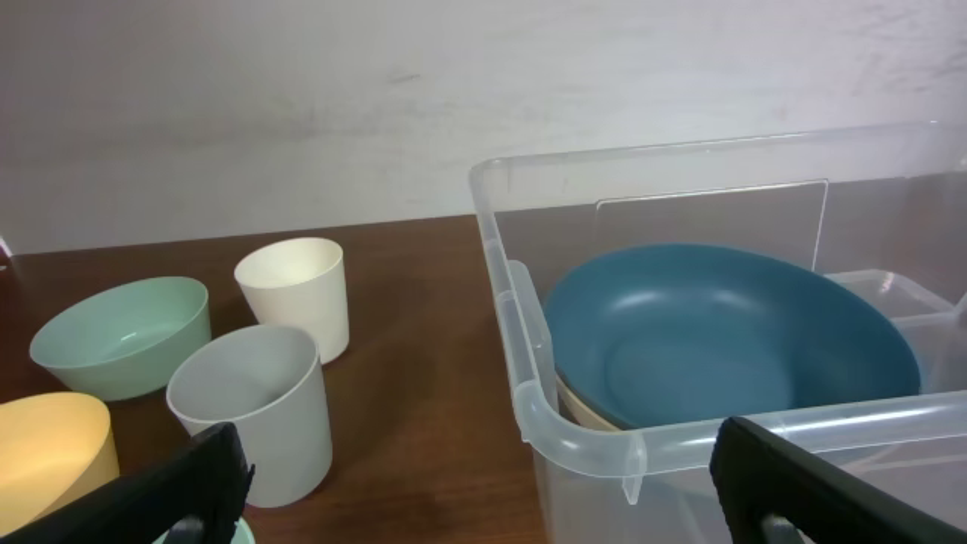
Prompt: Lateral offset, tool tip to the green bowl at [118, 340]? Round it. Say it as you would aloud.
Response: thirty-one centimetres to the left

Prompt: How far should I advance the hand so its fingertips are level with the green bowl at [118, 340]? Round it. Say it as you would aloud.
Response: twenty-seven centimetres

